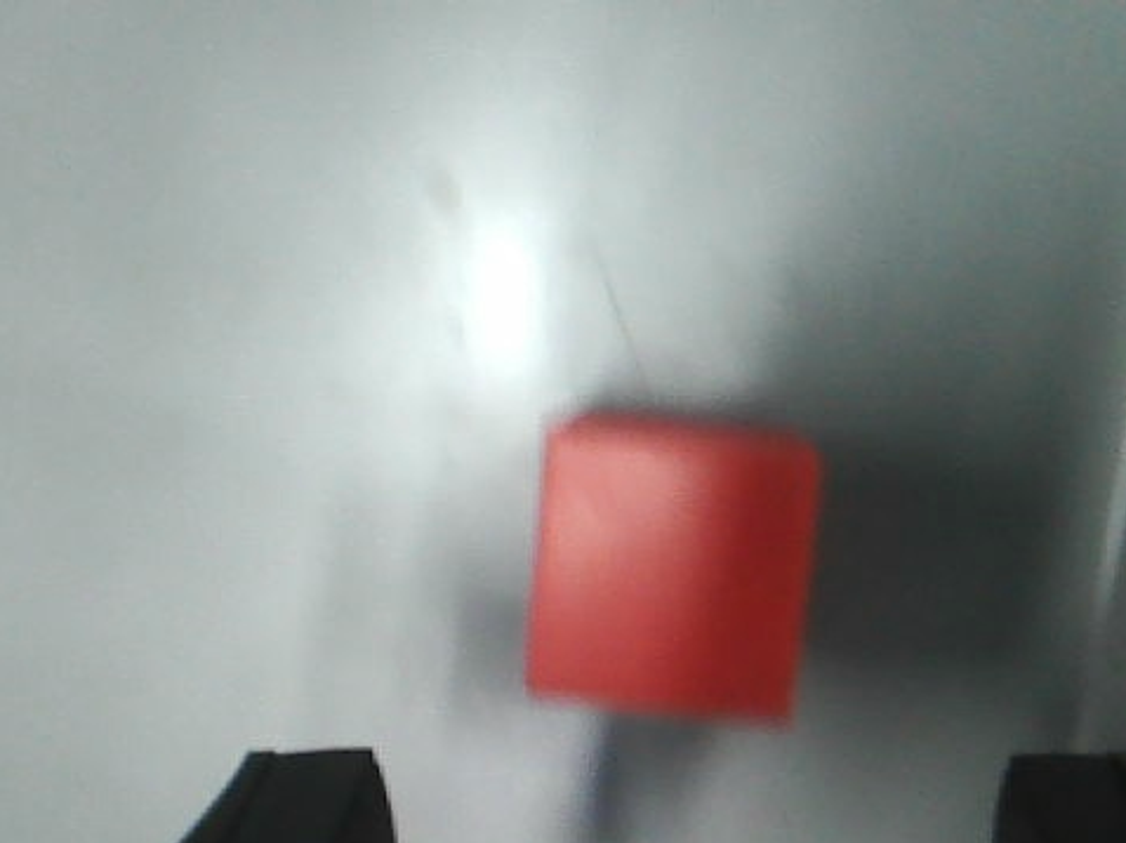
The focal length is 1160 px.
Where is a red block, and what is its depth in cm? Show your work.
Position in the image: (677, 528)
Endpoints: (659, 711), (687, 423)
Size in pixels = sqrt((687 - 659)**2 + (711 - 423)**2) = 289 px
Physical size ~ 4.0 cm
Depth = focal length * physical size / size in pixels = 1160 * 4.0 / 289 = 16.1 cm
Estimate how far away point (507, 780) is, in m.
0.206
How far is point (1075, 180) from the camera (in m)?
0.179
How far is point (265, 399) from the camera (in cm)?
19.7
